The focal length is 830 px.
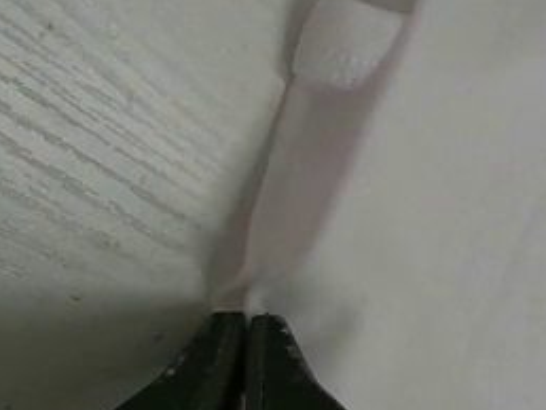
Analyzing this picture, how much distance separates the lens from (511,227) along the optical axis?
0.210 m

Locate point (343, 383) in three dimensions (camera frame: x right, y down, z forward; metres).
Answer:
(0.015, 0.038, 0.174)

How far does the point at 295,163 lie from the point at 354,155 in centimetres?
1.3

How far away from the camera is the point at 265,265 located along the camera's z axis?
0.155 m

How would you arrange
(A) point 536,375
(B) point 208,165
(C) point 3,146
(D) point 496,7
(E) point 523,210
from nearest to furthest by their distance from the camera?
1. (C) point 3,146
2. (B) point 208,165
3. (D) point 496,7
4. (E) point 523,210
5. (A) point 536,375

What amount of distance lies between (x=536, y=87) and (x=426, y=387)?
3.08 inches

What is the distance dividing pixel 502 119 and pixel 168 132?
94 millimetres

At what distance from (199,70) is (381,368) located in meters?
0.082

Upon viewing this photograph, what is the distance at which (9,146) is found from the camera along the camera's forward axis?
12.0 centimetres

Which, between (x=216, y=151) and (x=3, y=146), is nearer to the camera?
(x=3, y=146)

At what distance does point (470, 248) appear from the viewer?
200 mm

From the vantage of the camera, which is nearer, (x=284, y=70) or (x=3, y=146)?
(x=3, y=146)

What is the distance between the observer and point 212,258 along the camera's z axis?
14.8 cm

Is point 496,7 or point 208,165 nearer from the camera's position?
point 208,165

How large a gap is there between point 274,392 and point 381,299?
0.081 meters

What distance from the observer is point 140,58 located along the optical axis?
0.434ft

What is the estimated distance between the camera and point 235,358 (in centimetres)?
12.1

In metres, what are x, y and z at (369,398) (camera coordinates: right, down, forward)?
(0.021, 0.043, 0.182)

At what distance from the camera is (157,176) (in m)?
0.138

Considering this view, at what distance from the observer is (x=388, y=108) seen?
0.168 metres

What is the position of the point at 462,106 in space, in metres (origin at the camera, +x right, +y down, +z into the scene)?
(0.042, -0.022, 0.186)

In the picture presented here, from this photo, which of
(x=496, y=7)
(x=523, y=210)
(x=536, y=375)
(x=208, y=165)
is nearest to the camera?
(x=208, y=165)

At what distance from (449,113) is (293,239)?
5.1 cm
